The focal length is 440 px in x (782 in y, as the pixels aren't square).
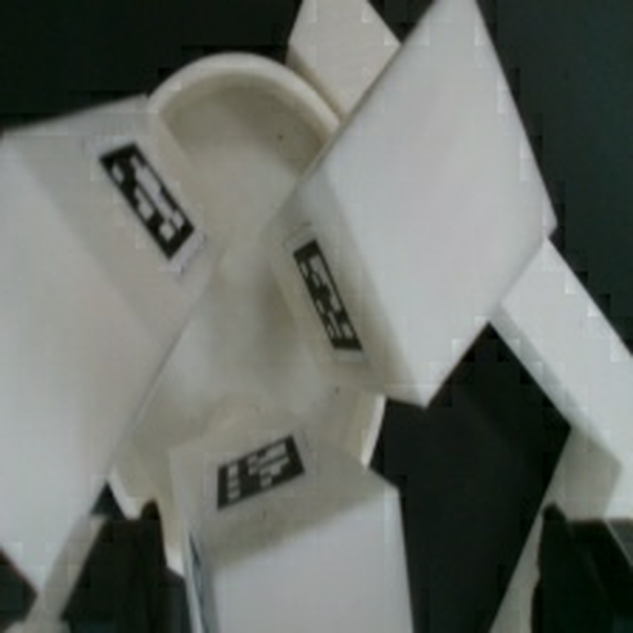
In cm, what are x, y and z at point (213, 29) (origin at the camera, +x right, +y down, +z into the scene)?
(-4.0, -5.9, 16.7)

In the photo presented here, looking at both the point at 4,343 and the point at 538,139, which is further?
the point at 538,139

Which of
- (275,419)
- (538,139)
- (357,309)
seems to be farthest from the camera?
(538,139)

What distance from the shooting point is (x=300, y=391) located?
0.17 m

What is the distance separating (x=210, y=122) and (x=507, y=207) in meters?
0.10

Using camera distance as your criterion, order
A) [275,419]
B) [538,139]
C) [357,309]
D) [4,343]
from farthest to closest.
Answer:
1. [538,139]
2. [275,419]
3. [357,309]
4. [4,343]

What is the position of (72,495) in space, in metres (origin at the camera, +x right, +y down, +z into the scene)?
(-0.046, 0.019, 0.083)

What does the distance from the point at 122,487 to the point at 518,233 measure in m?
0.12

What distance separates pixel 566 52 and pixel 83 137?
181 millimetres

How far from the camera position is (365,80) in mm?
145

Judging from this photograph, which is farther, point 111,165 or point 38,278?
point 111,165

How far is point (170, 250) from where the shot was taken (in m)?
0.10

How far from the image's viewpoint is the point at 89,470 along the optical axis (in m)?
0.08

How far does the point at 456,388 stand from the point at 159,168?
0.13 meters

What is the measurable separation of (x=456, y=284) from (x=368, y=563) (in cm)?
3.5

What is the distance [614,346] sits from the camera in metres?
0.17

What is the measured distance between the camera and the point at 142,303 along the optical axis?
86mm

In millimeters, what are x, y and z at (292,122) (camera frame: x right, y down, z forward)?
(-10, -37, 156)

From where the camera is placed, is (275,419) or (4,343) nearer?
(4,343)

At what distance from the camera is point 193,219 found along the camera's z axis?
12.2 cm

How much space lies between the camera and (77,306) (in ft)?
0.26

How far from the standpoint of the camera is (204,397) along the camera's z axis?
0.17 m

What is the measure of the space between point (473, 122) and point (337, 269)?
1.30 inches
